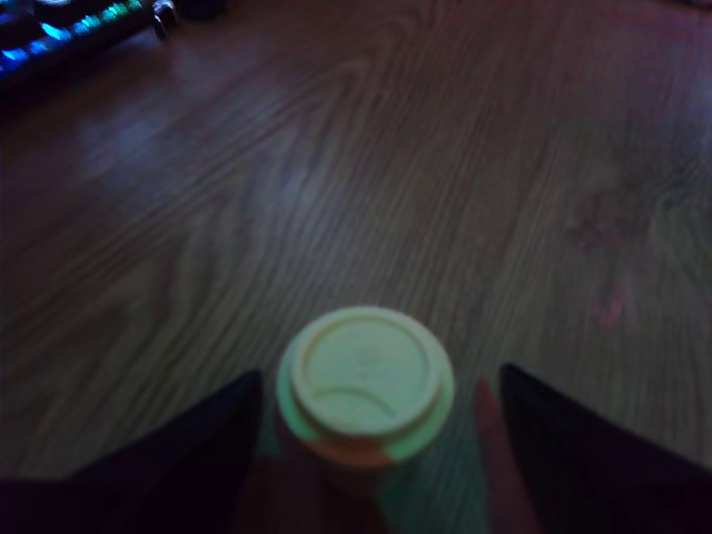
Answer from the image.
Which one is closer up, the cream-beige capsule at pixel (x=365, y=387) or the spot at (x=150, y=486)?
the spot at (x=150, y=486)
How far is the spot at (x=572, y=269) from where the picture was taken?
about 176mm
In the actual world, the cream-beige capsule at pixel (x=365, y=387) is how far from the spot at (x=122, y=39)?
about 264mm
